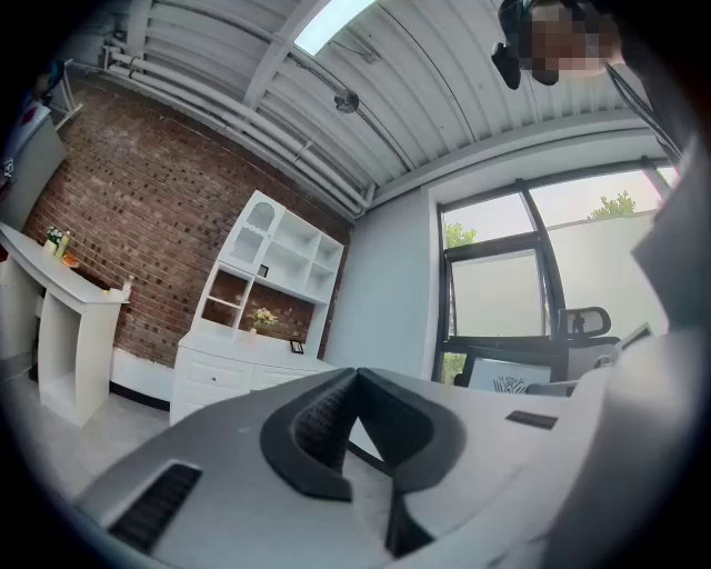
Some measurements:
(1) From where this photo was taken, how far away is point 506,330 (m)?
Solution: roughly 0.967 m
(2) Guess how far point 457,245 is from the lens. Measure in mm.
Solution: roughly 1494 mm
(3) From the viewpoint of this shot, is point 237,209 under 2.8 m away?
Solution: yes
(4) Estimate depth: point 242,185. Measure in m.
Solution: roughly 1.306 m
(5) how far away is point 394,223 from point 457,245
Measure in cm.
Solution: roughly 69.8 cm
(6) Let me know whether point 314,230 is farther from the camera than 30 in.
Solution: yes
